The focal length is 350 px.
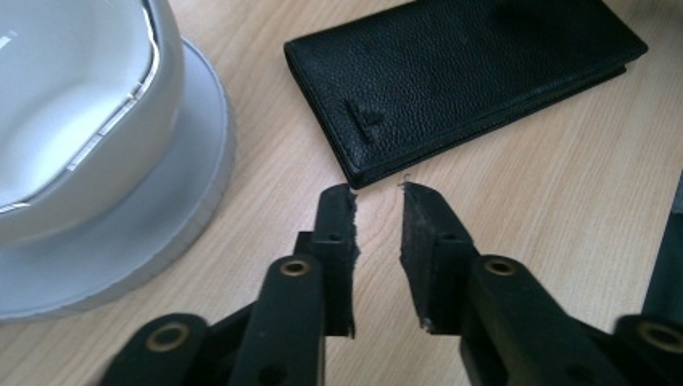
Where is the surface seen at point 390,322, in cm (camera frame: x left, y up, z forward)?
(-2.2, -5.8, 15.6)

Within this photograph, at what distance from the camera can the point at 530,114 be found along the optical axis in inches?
7.76

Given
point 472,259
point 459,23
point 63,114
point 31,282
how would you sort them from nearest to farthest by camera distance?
point 472,259, point 31,282, point 63,114, point 459,23

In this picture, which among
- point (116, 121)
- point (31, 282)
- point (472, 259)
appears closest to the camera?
point (472, 259)

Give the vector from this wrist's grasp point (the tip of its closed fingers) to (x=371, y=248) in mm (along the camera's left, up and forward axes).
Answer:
(-5, -19, 55)

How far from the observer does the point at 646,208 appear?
0.177m

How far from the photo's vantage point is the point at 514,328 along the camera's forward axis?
5.5 cm

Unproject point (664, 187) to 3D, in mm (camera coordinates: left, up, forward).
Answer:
(-168, 3, 181)

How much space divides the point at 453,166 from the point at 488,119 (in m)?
0.030

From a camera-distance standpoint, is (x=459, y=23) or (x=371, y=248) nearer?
(x=371, y=248)

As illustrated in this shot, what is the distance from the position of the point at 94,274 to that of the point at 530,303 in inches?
6.55

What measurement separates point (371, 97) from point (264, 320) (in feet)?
0.475

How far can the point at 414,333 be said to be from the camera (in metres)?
0.154

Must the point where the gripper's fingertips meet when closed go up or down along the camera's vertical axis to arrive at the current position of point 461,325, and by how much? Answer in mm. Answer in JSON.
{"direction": "down", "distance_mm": 22}

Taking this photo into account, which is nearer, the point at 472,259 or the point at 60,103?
the point at 472,259

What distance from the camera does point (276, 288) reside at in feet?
0.215

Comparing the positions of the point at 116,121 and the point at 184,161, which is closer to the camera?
the point at 116,121

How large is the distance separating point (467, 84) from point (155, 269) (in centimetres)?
18.0

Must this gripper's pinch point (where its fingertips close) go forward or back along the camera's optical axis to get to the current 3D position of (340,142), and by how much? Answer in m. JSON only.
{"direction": "forward", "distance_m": 0.058}

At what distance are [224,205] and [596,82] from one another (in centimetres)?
22.0

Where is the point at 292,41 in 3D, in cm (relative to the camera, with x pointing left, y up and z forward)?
(2.7, 8.5, 19.4)

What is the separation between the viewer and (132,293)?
0.521ft

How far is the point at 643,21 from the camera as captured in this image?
22.5 centimetres

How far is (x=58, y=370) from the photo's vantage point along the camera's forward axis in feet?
0.480

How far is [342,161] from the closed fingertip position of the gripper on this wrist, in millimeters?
66

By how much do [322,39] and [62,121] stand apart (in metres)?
0.139

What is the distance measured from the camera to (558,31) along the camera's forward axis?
0.202 meters
